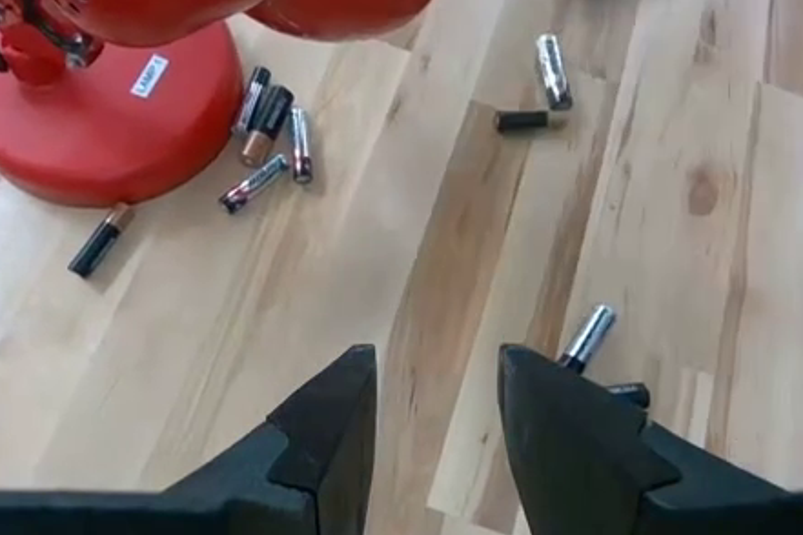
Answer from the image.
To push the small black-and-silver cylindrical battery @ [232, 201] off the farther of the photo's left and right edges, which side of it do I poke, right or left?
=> left
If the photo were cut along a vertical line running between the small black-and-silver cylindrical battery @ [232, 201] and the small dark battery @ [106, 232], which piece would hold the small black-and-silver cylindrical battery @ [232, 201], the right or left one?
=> right
